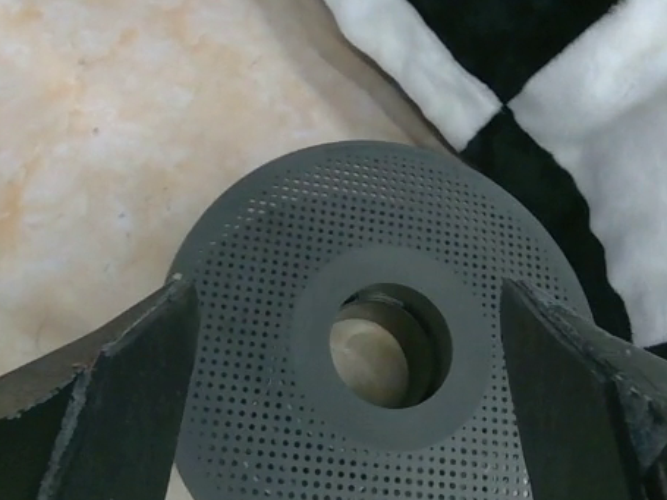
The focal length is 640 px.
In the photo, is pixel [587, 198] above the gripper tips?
yes

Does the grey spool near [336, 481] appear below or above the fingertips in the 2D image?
below

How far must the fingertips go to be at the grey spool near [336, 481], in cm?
12.6 cm

